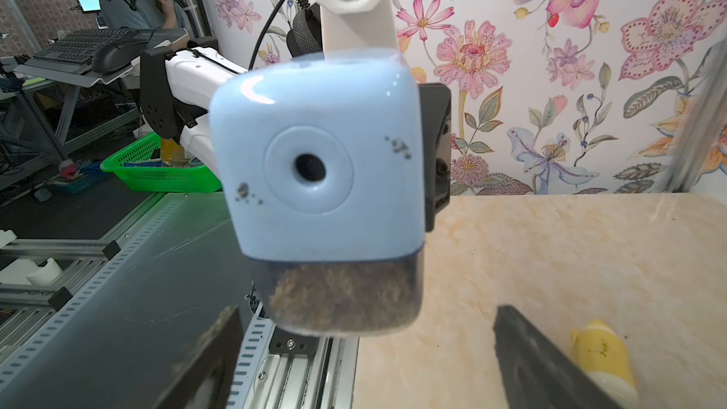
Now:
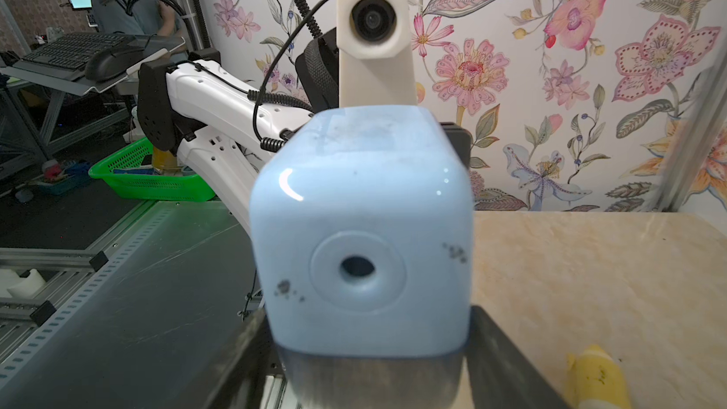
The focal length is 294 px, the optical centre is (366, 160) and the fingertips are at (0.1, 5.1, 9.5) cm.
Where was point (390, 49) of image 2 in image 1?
[367, 2]
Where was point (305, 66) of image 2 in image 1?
[293, 37]
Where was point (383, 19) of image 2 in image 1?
out of view
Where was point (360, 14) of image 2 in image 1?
out of view
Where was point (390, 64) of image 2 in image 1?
[370, 20]
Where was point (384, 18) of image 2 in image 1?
out of view
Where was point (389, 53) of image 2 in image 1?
[366, 6]
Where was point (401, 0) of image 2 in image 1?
out of view
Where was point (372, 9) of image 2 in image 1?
out of view
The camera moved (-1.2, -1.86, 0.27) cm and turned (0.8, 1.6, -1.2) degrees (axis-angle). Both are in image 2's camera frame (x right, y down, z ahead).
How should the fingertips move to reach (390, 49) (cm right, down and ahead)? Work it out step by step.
Same point in image 1: (367, 2)
Lens distortion: small, but non-square pixels can throw off triangulation
Depth by eye ≈ 13.3 cm
Right of the camera ≈ 1.1 cm
Down from the camera ≈ -4.7 cm
Offset = (right, down, depth) − fingertips = (1.1, -4.7, 13.3) − (0.1, 5.1, 9.5) = (1.0, -9.8, 3.8) cm
If I closed now, would that point be between the fingertips? no
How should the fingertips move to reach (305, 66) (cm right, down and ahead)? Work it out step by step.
Same point in image 1: (293, 37)
Lens distortion: small, but non-square pixels can throw off triangulation
Depth by eye ≈ 22.6 cm
Right of the camera ≈ -4.7 cm
Down from the camera ≈ -6.7 cm
Offset = (right, down, depth) − fingertips = (-4.7, -6.7, 22.6) − (0.1, 5.1, 9.5) = (-4.8, -11.8, 13.1) cm
If I closed now, would that point be between the fingertips? no
